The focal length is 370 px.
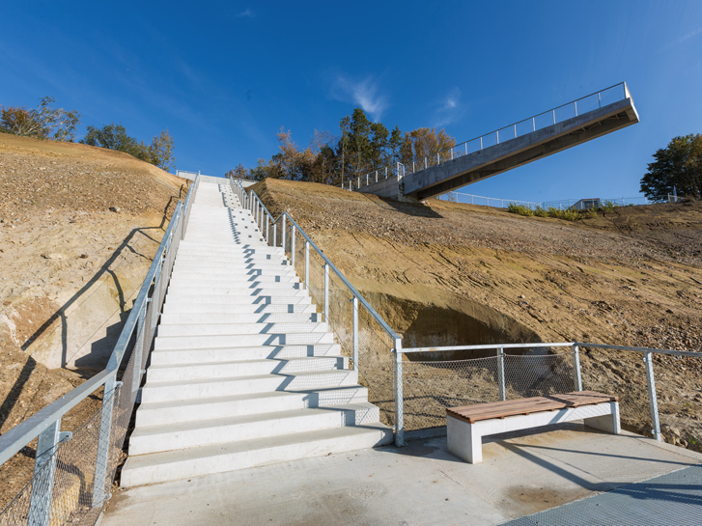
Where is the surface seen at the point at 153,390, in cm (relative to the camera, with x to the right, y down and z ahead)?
(-206, 133, 386)

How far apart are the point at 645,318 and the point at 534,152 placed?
12.9 meters

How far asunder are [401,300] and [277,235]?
5.13 meters

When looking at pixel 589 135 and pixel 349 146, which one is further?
pixel 349 146

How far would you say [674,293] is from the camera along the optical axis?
1165cm

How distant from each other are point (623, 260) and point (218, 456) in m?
17.4

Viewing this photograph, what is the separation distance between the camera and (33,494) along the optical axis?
1.71 meters

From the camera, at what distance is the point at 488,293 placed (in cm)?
1013

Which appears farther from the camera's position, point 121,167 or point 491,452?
point 121,167

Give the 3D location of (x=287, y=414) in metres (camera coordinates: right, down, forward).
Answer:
(-0.68, 1.62, 3.93)

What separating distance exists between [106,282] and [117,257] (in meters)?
1.02

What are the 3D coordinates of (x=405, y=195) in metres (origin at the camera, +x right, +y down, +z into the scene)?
(3.72, -4.64, 25.14)

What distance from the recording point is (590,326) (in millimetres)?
8983

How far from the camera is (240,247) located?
851 cm

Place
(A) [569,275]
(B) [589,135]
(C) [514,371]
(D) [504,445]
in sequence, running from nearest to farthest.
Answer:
1. (D) [504,445]
2. (C) [514,371]
3. (A) [569,275]
4. (B) [589,135]

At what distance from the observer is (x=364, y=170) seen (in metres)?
40.4

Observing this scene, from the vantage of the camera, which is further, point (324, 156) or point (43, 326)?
point (324, 156)

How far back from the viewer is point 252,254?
8278 mm

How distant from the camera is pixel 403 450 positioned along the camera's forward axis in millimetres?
3783

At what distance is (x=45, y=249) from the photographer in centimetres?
738

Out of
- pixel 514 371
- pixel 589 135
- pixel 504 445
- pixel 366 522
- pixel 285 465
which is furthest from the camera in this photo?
pixel 589 135

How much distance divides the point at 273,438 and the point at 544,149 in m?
21.0

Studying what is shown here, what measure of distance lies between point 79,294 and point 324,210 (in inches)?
434
